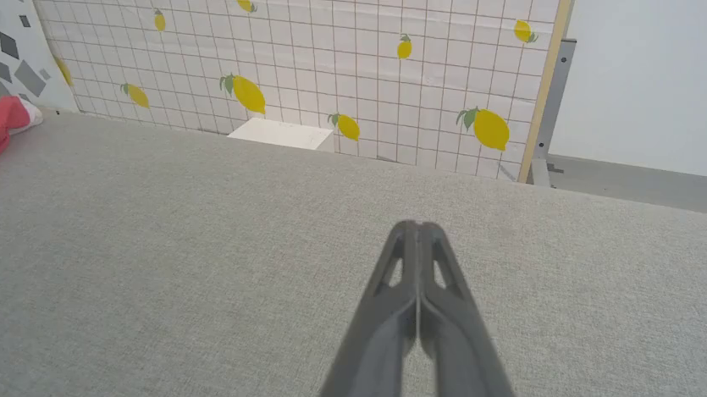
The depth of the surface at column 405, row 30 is 84.5 centimetres.
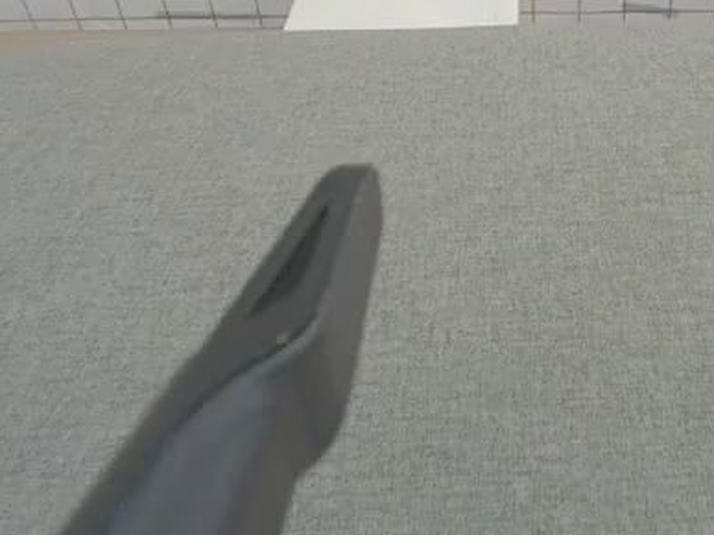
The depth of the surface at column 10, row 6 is 102.2 centimetres.
